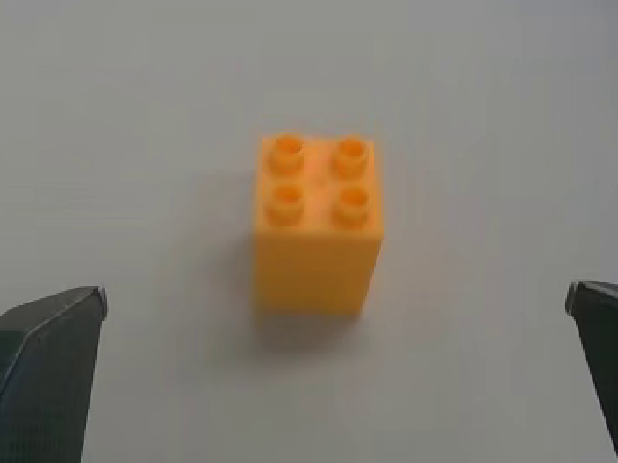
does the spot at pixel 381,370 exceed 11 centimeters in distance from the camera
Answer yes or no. Yes.
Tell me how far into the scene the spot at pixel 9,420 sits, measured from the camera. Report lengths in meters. About 0.063 meters.
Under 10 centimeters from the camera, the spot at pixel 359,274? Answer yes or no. No.
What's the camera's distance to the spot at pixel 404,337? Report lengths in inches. About 6.7 inches.
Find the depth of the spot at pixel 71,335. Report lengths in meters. About 0.083 meters.
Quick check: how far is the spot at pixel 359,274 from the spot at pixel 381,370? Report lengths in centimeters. About 2.3 centimeters.
